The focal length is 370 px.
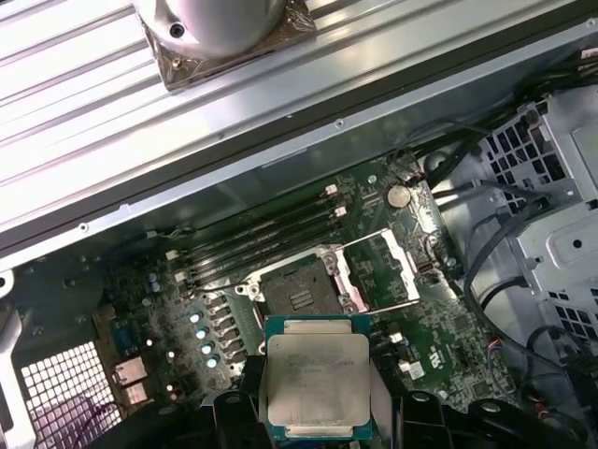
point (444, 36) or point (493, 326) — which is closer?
point (493, 326)

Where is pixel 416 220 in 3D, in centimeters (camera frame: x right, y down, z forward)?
(10.6, -0.7, 32.9)

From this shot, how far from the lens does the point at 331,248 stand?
324 mm

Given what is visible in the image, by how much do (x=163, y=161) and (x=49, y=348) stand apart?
19.2 centimetres

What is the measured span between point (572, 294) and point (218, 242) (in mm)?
297

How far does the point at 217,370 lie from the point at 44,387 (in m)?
0.131

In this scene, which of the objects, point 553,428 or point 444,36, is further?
point 444,36

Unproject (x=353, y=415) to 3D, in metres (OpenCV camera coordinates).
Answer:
(0.024, 0.078, 0.153)

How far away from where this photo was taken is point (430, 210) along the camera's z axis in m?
0.330

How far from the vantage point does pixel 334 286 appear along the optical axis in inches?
12.67

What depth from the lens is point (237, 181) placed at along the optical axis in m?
0.239

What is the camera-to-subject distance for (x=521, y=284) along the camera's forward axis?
0.325 m

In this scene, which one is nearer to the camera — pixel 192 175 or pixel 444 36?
pixel 192 175

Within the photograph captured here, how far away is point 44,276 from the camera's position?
0.735 feet

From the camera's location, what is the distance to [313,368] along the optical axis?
0.155 meters

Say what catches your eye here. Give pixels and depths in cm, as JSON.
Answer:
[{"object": "motherboard", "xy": [177, 281], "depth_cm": 31.3}, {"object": "cpu", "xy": [318, 383], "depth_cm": 15.4}]

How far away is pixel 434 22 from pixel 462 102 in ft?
0.485

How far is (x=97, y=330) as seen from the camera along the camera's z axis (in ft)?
0.979
